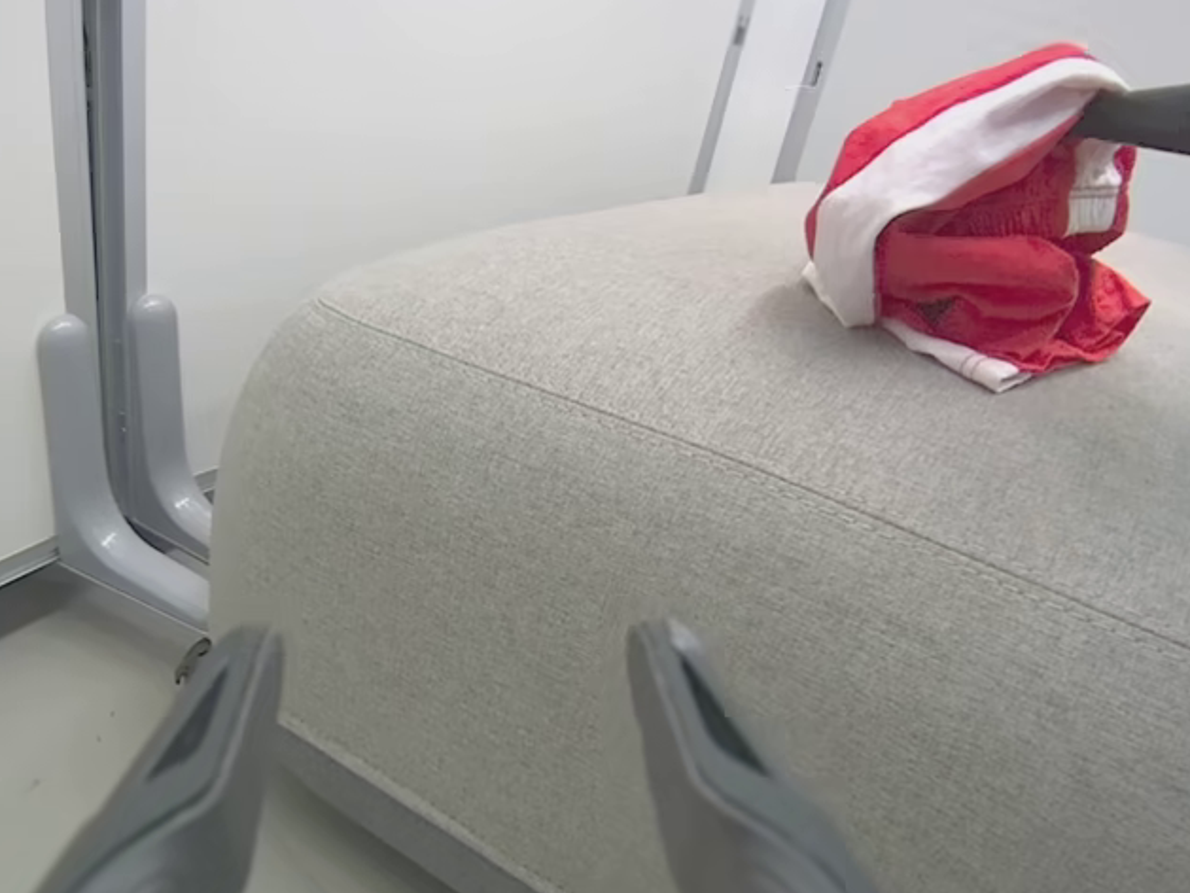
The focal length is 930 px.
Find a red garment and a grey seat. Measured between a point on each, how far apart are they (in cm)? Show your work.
Red garment: at (965, 220), depth ≈ 33.9 cm
Grey seat: at (1109, 613), depth ≈ 28.2 cm
Gap in the image plane ≈ 14.5 cm
Depth gap = 33.9 - 28.2 = 5.7 cm
Distance = √(gap in the image plane² + depth gap²) = √(14.5² + 5.7²) = 15.6 cm
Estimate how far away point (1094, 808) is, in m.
0.278
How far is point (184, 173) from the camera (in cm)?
65.3
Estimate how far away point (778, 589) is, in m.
0.319
